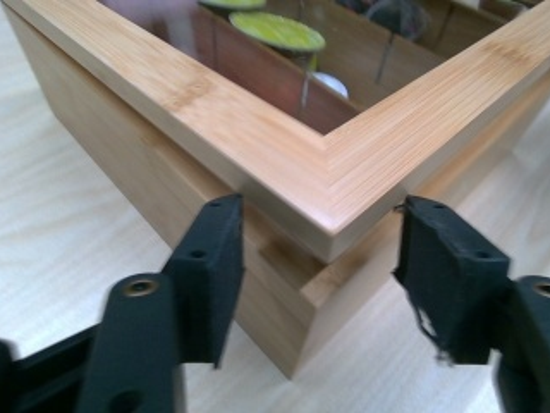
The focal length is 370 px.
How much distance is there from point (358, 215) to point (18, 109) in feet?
0.881

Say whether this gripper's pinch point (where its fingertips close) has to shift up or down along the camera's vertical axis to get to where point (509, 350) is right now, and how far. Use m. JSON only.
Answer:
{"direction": "down", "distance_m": 0.020}

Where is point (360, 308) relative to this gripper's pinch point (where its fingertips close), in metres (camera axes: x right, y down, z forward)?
(0.027, 0.042, 0.067)

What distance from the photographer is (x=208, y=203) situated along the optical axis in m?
0.093

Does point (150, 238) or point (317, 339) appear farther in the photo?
point (150, 238)

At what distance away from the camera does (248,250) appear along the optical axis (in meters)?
0.100

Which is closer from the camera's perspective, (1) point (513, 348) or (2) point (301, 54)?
(1) point (513, 348)

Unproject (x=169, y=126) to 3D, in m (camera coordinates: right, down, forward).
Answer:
(-0.030, -0.023, 0.108)

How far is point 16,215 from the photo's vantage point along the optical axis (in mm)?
203

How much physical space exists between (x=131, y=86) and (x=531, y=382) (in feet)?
0.401

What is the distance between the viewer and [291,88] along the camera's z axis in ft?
0.599

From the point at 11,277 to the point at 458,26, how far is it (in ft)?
0.962

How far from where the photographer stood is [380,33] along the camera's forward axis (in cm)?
21.6

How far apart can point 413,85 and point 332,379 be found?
12.4cm

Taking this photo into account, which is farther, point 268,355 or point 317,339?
point 268,355

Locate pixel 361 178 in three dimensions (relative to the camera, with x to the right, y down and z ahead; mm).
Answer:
(21, -7, 89)

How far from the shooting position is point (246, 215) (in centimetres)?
10.1

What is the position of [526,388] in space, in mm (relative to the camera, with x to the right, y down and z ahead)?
(44, 32, 63)

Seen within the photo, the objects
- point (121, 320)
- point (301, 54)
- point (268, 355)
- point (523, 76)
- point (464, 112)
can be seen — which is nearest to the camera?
point (121, 320)

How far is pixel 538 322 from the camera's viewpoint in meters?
0.058

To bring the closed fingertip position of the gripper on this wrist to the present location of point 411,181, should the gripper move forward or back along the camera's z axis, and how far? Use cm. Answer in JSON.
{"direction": "back", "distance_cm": 1.8}

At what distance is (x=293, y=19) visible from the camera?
237 millimetres

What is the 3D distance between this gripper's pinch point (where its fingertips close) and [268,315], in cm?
4.2

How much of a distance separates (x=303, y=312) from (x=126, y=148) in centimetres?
10.7

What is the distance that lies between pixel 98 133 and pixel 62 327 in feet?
0.301

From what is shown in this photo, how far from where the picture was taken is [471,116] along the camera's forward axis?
0.356ft

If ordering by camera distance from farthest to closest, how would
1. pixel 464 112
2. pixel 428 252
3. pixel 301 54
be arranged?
pixel 301 54 > pixel 464 112 > pixel 428 252
